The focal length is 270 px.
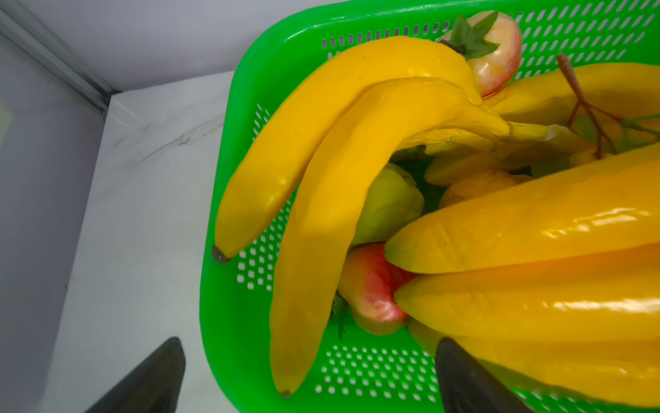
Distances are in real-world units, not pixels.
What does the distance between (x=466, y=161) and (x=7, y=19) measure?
0.465 meters

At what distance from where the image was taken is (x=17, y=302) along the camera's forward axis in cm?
24.8

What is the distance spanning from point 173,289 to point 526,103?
0.337m

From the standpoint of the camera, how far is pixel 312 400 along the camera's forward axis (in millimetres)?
135

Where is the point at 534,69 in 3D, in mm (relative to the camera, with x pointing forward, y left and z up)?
(248, -180, 114)

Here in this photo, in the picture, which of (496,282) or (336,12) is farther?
(336,12)

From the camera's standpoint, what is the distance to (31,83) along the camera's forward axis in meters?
0.277

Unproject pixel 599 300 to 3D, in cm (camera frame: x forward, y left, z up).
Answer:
(12.2, -11.4, -3.7)

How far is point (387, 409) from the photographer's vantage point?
0.133 metres

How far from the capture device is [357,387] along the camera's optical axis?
14.3cm

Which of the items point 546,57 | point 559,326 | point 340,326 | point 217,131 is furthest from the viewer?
point 217,131

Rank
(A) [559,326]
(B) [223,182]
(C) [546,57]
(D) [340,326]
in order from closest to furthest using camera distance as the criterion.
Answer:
1. (A) [559,326]
2. (B) [223,182]
3. (D) [340,326]
4. (C) [546,57]

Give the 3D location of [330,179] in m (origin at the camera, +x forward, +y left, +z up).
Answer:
(0.124, 0.000, 0.012)

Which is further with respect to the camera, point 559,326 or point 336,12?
point 336,12

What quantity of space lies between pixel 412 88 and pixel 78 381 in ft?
1.197

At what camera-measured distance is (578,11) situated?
0.211 meters

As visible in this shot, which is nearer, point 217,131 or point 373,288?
point 373,288

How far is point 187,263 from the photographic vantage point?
0.261m

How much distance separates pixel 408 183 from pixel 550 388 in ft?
0.413

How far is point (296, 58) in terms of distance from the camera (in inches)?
9.08

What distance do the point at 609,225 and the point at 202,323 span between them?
0.643 ft

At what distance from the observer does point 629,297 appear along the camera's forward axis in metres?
0.119

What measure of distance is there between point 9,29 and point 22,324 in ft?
0.941
